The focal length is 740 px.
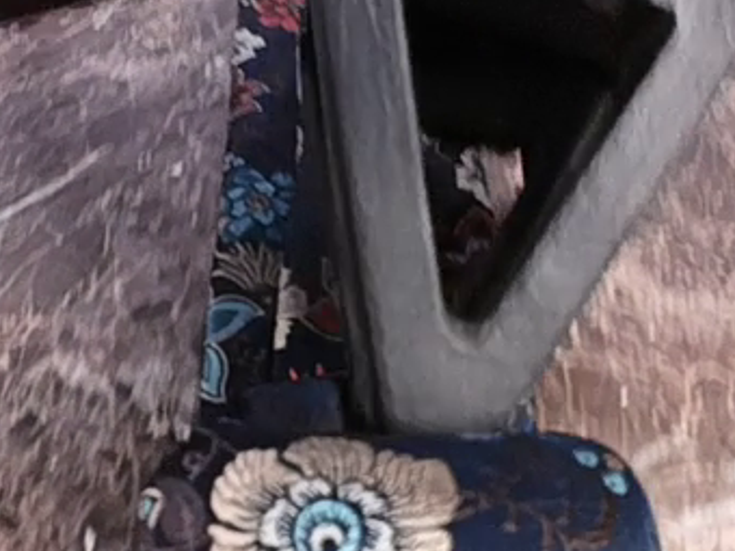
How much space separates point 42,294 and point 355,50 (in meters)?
0.117

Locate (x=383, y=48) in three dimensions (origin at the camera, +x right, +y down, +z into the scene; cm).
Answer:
(0.2, -2.7, 8.5)

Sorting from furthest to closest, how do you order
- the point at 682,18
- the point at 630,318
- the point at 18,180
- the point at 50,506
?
the point at 18,180 → the point at 630,318 → the point at 50,506 → the point at 682,18

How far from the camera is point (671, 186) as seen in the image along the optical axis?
0.621 ft

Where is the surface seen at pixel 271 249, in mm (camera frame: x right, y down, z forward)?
(-21, -6, 164)

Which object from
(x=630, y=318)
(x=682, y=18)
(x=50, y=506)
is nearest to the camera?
(x=682, y=18)

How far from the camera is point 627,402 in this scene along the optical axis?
0.143 m

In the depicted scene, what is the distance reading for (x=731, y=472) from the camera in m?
0.130

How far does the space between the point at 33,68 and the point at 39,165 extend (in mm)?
67

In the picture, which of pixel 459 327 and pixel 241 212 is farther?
pixel 241 212

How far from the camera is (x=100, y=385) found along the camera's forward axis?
14.9 cm

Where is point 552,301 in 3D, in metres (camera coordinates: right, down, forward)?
(0.023, 0.003, 0.090)

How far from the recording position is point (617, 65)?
96 millimetres

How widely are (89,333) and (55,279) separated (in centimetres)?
2.2

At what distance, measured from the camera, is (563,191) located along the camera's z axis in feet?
0.295

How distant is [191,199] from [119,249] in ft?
0.080

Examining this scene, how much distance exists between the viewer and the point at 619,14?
89 mm

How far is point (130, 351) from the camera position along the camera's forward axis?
15.6 cm

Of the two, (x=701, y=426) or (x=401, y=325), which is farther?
(x=701, y=426)

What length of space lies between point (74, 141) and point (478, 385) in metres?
0.169

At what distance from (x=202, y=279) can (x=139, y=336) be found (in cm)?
2.1

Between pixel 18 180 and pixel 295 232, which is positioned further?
pixel 18 180

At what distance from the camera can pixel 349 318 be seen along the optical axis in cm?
9.3
